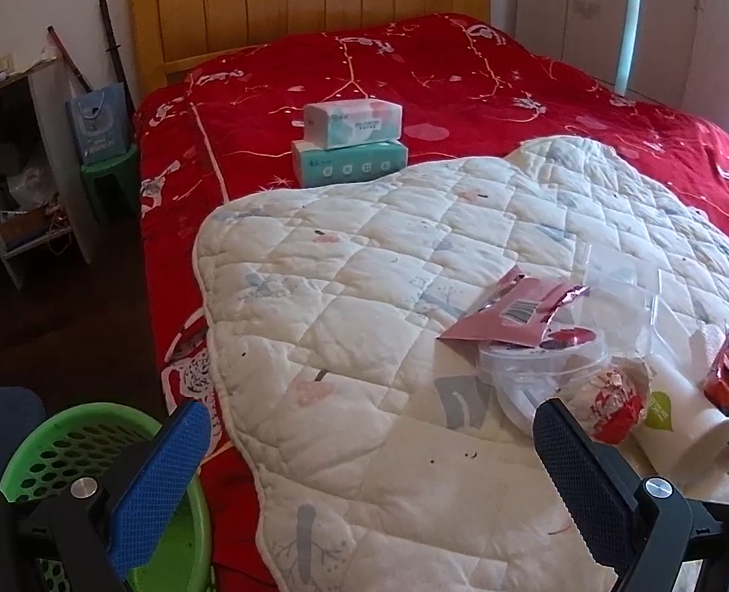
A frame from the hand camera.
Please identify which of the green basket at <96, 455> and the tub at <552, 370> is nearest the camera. The tub
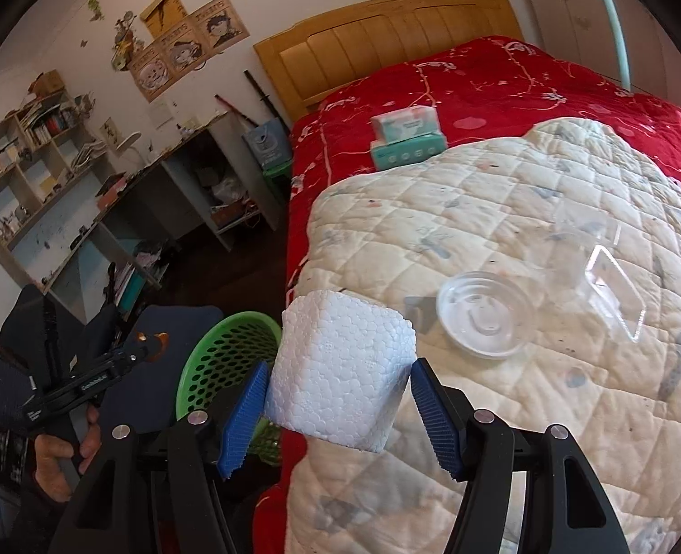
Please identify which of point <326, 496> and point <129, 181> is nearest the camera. Point <326, 496>
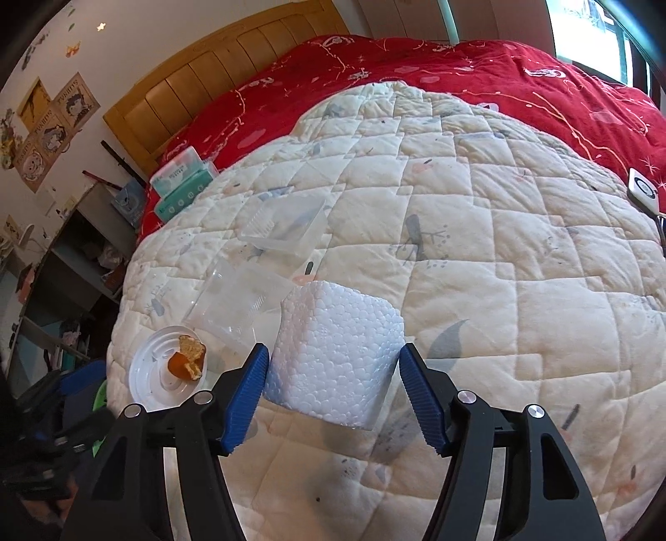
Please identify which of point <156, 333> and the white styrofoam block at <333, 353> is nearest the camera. The white styrofoam block at <333, 353>
